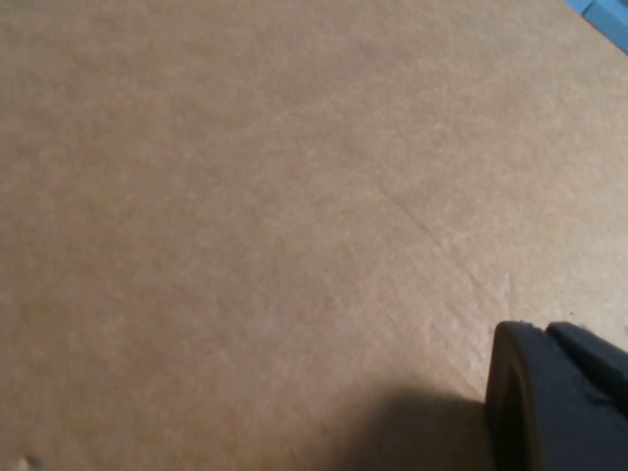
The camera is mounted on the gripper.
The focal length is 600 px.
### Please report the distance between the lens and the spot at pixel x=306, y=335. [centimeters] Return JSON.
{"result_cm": 12.2}

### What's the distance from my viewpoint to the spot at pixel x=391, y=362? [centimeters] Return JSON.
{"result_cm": 12.4}

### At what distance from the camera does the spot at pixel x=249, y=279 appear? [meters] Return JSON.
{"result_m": 0.127}

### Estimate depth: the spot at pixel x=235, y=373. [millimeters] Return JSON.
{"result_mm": 114}

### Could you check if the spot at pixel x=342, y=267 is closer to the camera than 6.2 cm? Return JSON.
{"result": false}

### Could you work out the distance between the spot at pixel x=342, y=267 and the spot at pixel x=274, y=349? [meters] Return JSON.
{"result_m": 0.027}

